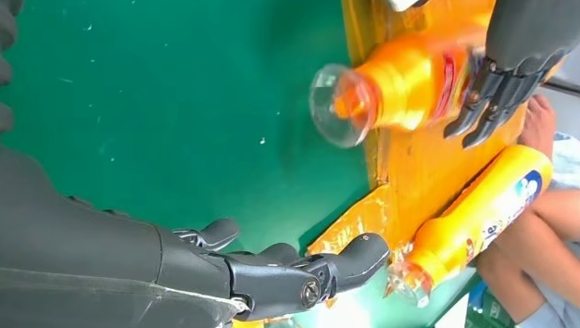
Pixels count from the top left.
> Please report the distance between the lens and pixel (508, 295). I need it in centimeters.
68.4cm
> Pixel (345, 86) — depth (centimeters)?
28.7cm
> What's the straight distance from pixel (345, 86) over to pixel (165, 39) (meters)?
0.127m
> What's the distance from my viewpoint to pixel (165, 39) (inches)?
9.0in
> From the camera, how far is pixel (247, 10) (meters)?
0.252m
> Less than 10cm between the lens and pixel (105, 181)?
no
